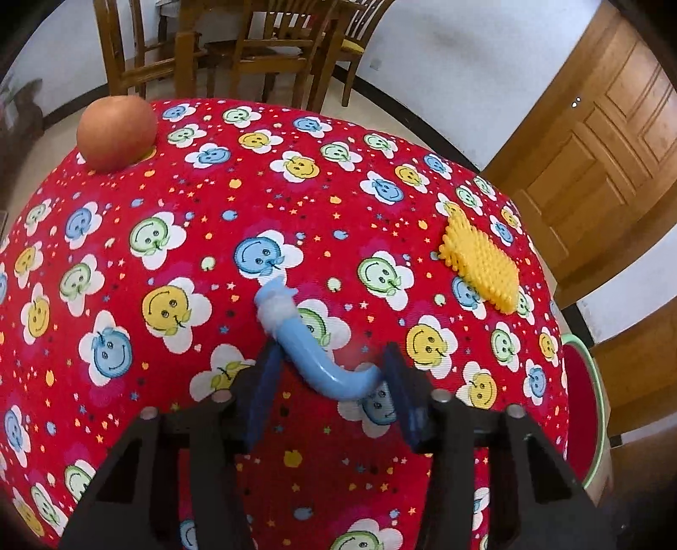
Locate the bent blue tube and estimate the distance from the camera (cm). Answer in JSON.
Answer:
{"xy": [315, 356], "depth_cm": 11.1}

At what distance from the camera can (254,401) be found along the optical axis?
2.94 inches

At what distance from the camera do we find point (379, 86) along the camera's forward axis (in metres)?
1.515

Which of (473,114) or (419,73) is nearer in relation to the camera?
(473,114)

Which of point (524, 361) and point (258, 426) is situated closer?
point (258, 426)

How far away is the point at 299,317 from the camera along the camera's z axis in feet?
0.395

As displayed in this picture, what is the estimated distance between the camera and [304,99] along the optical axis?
122.7cm

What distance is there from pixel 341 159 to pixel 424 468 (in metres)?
0.229

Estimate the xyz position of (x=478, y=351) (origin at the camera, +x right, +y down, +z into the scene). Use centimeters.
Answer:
(9.5, 4.8, 15.1)

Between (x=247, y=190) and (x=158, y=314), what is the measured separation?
0.100m

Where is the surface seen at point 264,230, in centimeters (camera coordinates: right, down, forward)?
(-4.3, -3.0, 15.1)

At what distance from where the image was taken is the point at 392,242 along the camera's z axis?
0.574 ft

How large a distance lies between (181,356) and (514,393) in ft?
0.693

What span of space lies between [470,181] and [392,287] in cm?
20.8

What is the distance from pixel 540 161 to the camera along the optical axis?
3.580ft

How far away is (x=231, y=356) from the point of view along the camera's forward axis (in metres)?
0.112

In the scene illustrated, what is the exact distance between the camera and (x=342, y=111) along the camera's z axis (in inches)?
55.24

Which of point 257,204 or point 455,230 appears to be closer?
point 257,204
